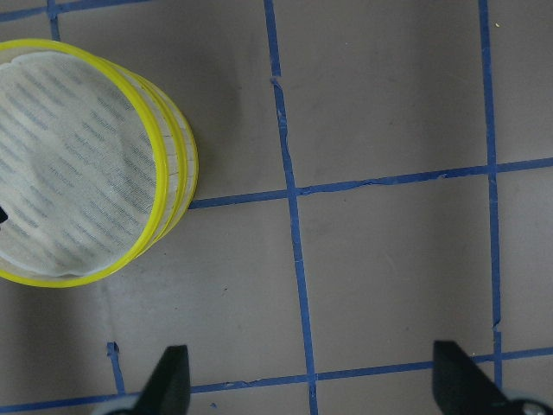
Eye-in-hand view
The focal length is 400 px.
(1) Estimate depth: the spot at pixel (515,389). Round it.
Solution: Close to 51 centimetres.
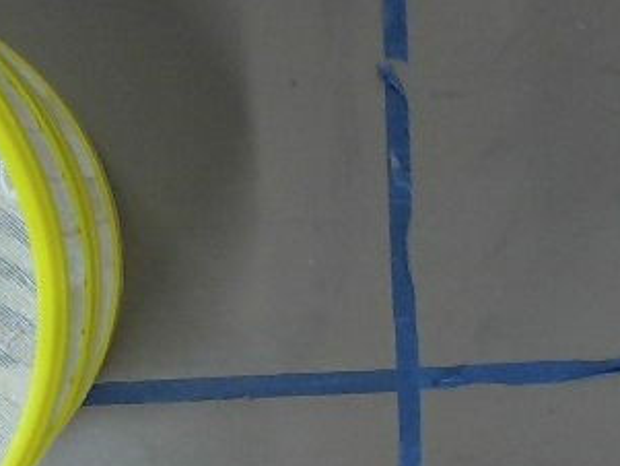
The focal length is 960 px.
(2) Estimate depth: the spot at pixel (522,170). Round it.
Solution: Close to 41 centimetres.
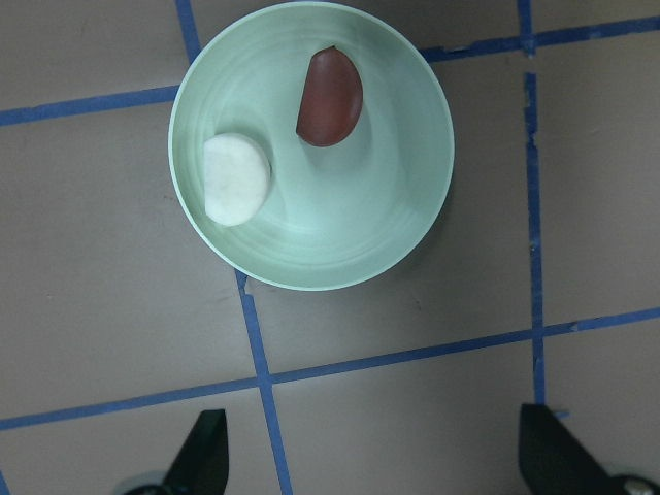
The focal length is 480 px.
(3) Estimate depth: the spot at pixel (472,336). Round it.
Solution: Close to 41 centimetres.
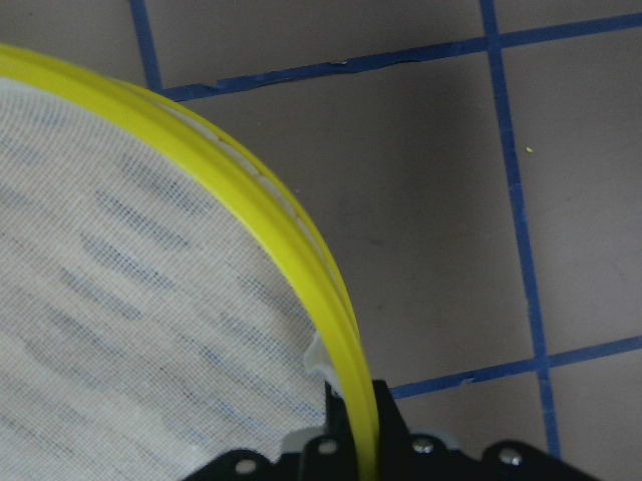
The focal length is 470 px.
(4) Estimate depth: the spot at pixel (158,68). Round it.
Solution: Close to 31 centimetres.
